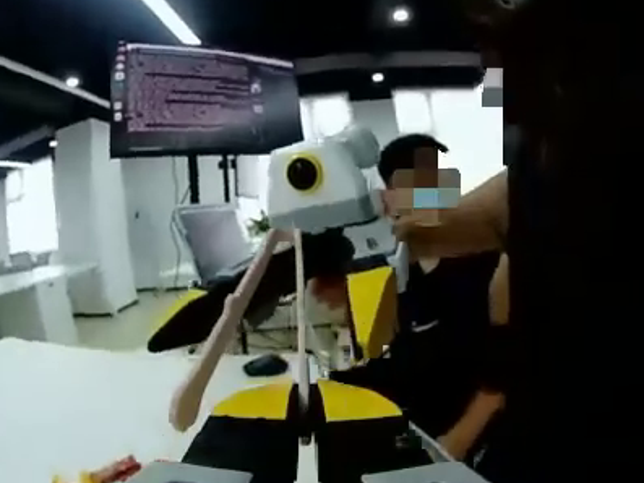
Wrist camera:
Check which of the spot at (x=68, y=292) and the spot at (x=469, y=130) is farther from the camera.
a. the spot at (x=469, y=130)
b. the spot at (x=68, y=292)

a

Judging from the image, how far is the spot at (x=469, y=130) from the spot at (x=91, y=138)?
a. 16.1 ft
b. 7.4 ft
c. 34.9 ft

a

6.3 ft: is the spot at (x=91, y=123) farther than that from the camera?
a. Yes
b. No

a

Depth estimate for the spot at (x=91, y=138), please.
a. 6.8 ft
b. 11.1 ft

b

